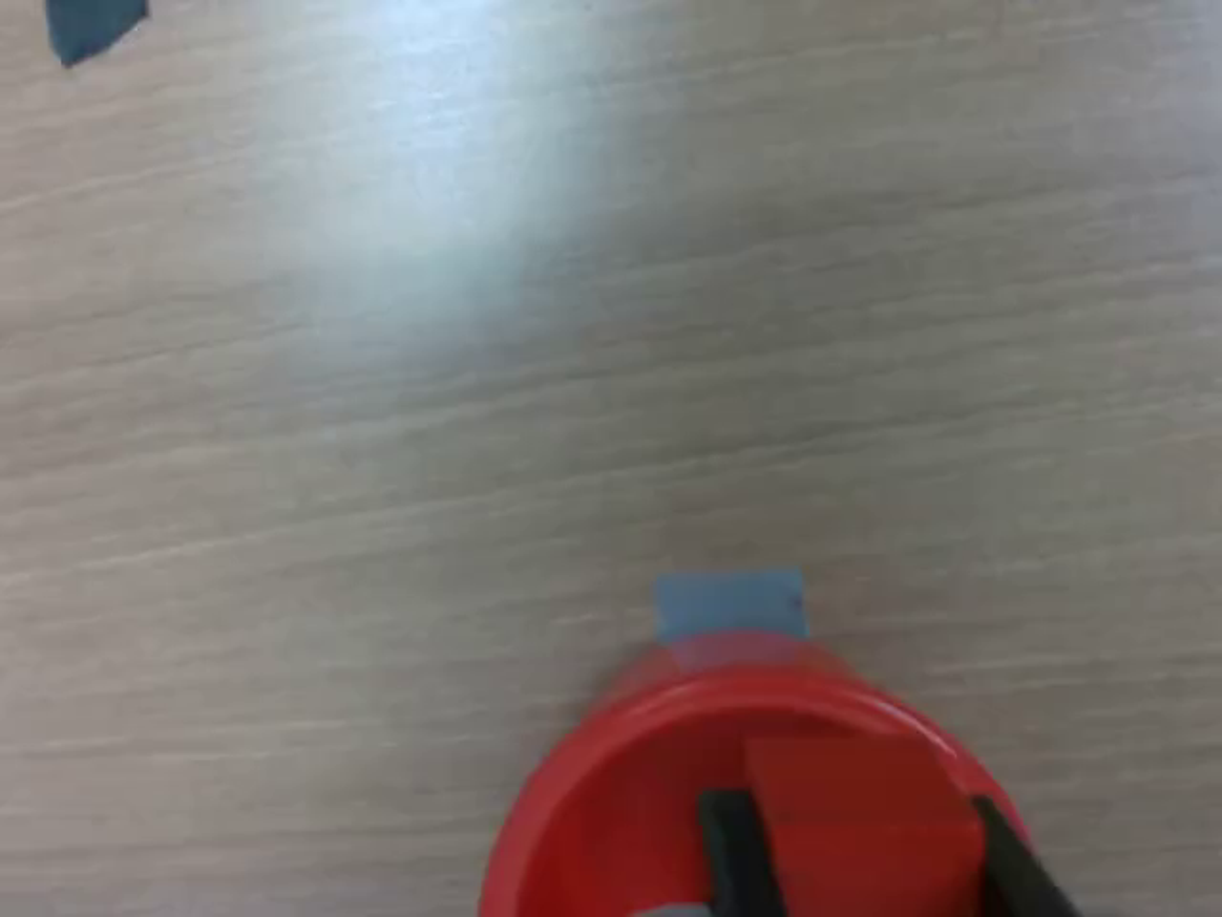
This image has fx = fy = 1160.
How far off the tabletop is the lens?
~26.5 centimetres.
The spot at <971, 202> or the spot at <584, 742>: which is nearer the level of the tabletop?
The spot at <971, 202>.
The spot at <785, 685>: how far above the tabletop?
~7.4 centimetres.
